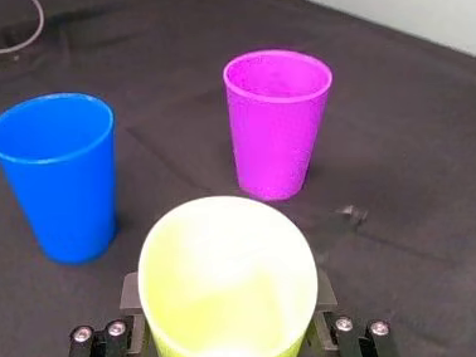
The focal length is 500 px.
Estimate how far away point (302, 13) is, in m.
0.599
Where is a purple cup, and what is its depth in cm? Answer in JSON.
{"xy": [276, 123], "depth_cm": 28.0}
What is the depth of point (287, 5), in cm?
62.1
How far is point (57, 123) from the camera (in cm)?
28.7
